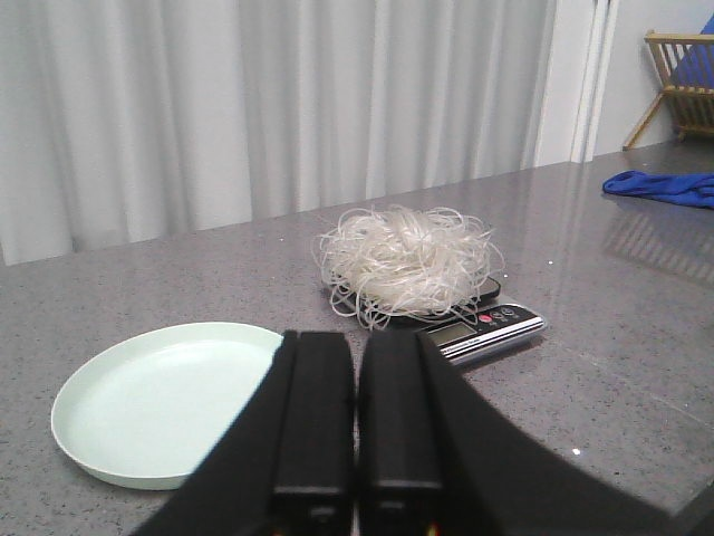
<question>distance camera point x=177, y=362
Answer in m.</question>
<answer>0.468 meters, roughly.</answer>
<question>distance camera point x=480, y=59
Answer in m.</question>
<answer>1.017 meters, roughly.</answer>
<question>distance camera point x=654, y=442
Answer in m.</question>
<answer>0.392 meters, roughly.</answer>
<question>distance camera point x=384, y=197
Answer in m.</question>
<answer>0.962 meters, roughly.</answer>
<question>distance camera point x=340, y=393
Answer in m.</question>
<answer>0.092 meters, roughly.</answer>
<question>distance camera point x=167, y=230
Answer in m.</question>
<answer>0.780 meters, roughly.</answer>
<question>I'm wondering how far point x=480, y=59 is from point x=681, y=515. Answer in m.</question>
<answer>That's roughly 0.850 meters.</answer>
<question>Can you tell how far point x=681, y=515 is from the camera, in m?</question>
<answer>Looks like 0.333 meters.</answer>
